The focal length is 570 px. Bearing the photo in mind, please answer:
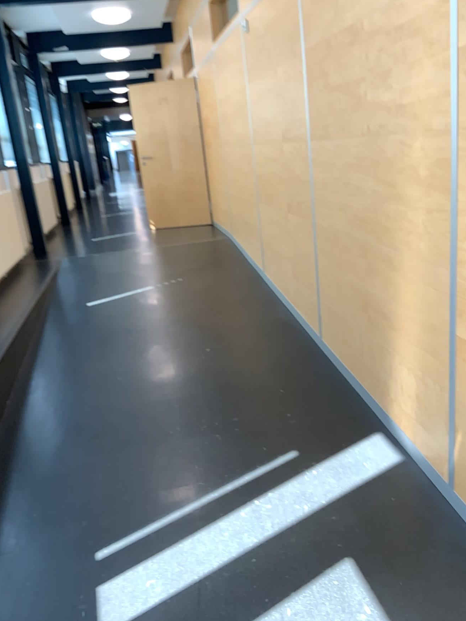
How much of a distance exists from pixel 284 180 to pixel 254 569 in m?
2.77

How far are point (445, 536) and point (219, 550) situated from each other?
2.83ft

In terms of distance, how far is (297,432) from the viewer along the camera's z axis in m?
2.95

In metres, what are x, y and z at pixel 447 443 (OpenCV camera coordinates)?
(0.85, 0.53, 2.28)

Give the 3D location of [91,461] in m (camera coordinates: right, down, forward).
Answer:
(-0.70, 0.75, 2.86)

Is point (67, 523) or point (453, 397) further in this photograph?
point (67, 523)

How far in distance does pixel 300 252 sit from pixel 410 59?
1869mm

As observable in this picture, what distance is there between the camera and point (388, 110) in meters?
2.39

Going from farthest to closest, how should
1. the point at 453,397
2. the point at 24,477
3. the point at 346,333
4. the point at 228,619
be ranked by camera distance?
1. the point at 346,333
2. the point at 24,477
3. the point at 453,397
4. the point at 228,619

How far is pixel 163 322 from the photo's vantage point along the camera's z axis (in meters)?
4.57

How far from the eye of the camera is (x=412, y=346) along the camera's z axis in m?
2.49

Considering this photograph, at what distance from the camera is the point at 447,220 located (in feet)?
6.76

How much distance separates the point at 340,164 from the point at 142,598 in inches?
87.8

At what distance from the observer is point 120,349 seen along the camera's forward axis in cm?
413

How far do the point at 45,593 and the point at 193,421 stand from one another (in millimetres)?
1208

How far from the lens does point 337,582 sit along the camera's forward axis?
6.64 ft

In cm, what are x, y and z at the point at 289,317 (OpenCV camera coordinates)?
(44, 5, 447)

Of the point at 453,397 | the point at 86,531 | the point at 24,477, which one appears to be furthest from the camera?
the point at 24,477

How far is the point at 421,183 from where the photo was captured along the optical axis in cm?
221

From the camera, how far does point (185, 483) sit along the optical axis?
8.66ft

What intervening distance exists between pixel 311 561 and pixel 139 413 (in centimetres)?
144

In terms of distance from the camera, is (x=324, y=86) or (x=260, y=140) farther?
(x=260, y=140)

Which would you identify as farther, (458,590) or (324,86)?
(324,86)
